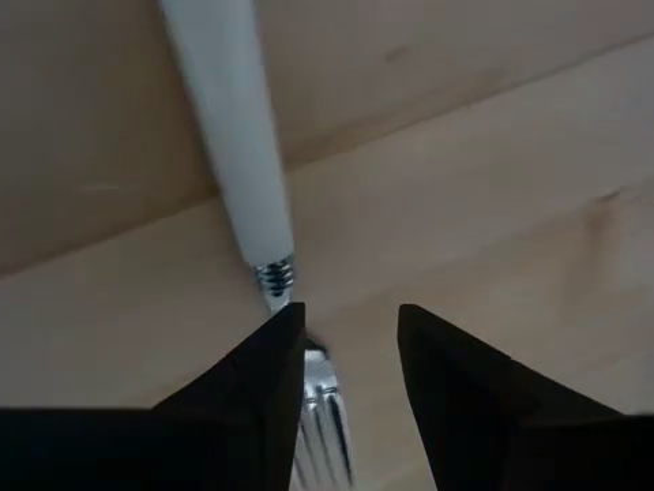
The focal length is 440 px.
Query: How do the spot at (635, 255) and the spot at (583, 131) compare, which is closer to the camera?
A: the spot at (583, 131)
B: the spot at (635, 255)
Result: A
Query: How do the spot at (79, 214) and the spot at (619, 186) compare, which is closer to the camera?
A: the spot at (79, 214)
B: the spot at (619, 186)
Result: A
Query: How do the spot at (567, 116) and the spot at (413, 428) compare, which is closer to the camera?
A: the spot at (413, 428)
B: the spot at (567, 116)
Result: B
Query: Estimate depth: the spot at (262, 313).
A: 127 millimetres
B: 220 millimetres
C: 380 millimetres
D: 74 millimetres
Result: A
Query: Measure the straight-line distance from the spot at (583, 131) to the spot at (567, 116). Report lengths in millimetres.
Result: 10 millimetres.
